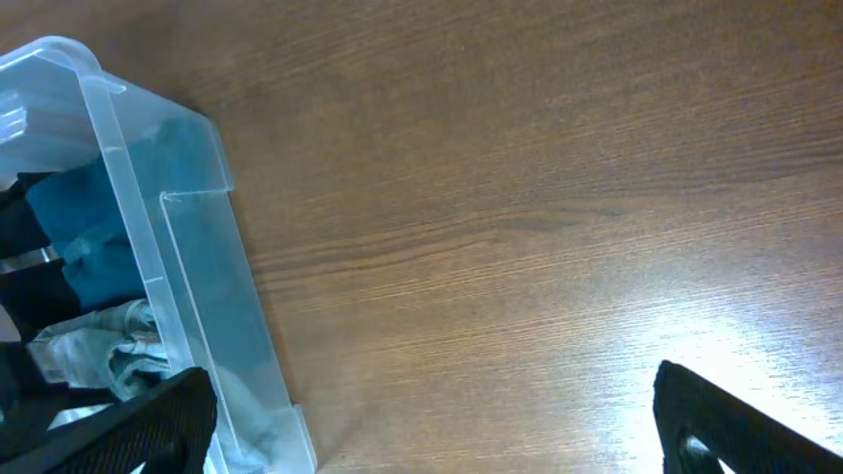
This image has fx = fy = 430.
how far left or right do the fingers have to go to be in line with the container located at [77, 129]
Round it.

Left by 27cm.

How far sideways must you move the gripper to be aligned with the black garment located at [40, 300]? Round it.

Left by 33cm.

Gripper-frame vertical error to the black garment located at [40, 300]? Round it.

Down by 13cm.

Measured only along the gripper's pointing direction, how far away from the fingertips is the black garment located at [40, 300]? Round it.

About 24cm.

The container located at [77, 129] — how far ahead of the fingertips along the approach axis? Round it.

About 26cm.

